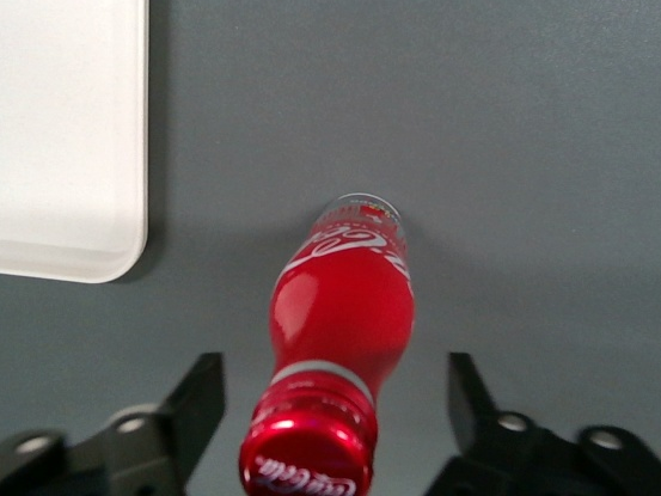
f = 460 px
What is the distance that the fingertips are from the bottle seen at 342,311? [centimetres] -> Roughly 2.5 cm.
